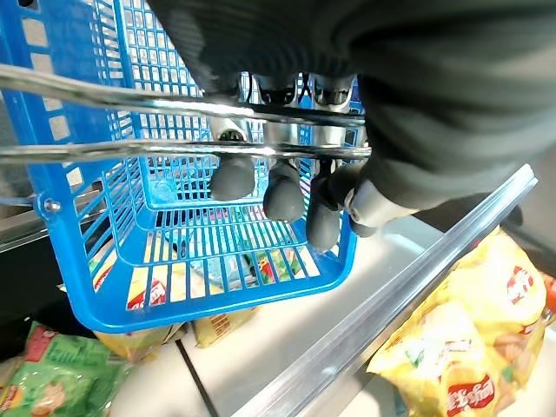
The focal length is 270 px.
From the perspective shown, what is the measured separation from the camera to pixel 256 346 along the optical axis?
1.838 feet

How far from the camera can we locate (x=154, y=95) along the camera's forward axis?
91mm

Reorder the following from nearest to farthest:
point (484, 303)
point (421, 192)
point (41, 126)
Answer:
point (421, 192) < point (41, 126) < point (484, 303)

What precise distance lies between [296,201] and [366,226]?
3.2 centimetres

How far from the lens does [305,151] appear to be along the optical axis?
122 millimetres

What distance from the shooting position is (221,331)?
0.55 m

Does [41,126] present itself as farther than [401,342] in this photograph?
No

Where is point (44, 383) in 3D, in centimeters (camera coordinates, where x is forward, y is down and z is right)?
(39.1, 24.0, -35.3)

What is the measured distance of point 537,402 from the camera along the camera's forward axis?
470 mm

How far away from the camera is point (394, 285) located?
0.35 m

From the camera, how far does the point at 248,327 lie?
58.9 cm

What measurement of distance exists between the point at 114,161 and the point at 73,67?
0.08 metres

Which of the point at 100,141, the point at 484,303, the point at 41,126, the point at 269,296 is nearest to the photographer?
the point at 41,126

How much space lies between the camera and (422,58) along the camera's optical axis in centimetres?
4.8

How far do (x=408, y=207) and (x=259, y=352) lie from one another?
1.793 ft

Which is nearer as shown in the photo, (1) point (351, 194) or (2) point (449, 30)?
(2) point (449, 30)

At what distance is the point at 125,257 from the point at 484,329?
52.6cm

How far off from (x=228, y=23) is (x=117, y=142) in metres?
0.06

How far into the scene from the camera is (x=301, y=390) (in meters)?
0.26

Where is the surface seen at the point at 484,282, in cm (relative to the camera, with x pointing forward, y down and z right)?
(41.7, 9.5, 30.9)

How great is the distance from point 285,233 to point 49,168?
0.802ft

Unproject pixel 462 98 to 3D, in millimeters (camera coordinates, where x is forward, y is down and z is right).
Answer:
(50, -23, 33)

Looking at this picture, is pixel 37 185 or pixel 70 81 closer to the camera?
pixel 70 81
